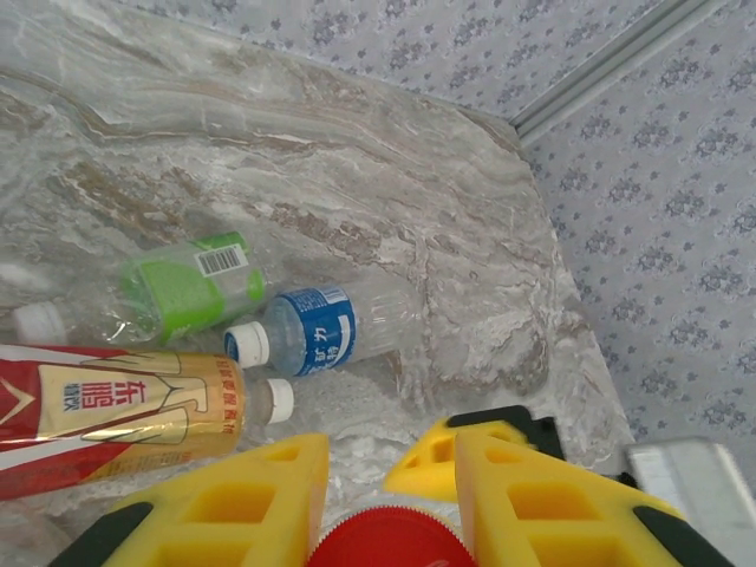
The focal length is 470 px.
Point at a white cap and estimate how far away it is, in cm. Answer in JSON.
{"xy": [245, 341], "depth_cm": 31.2}
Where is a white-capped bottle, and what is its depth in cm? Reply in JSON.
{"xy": [313, 330], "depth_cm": 32.7}
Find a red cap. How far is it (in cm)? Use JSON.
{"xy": [395, 536], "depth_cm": 6.7}
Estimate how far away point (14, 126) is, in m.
0.317
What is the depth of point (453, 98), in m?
0.708
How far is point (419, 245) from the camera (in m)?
0.525
